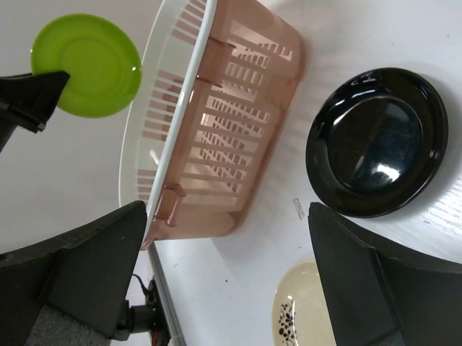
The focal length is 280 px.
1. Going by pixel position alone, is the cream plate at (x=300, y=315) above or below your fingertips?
The cream plate at (x=300, y=315) appears below the fingertips in the image.
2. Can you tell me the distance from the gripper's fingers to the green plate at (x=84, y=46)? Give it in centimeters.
I estimate 40.3 centimetres.
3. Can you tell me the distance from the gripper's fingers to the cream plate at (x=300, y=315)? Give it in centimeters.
I estimate 24.5 centimetres.
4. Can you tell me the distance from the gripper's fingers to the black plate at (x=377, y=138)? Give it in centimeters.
I estimate 20.1 centimetres.
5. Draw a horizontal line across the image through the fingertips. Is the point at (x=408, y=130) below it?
No.
